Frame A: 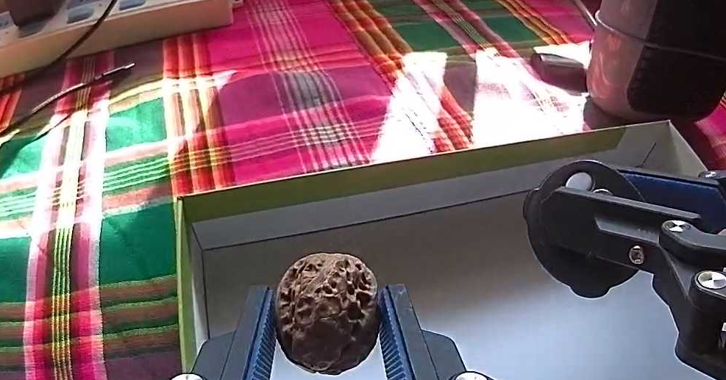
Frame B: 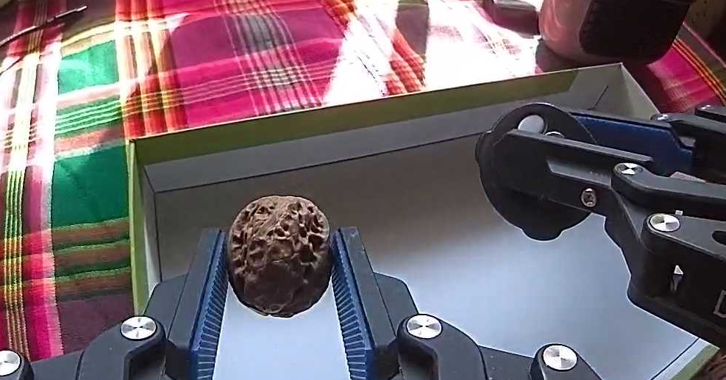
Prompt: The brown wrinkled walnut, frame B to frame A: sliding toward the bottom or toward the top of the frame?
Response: Toward the bottom

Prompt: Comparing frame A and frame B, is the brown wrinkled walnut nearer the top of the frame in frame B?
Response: Yes

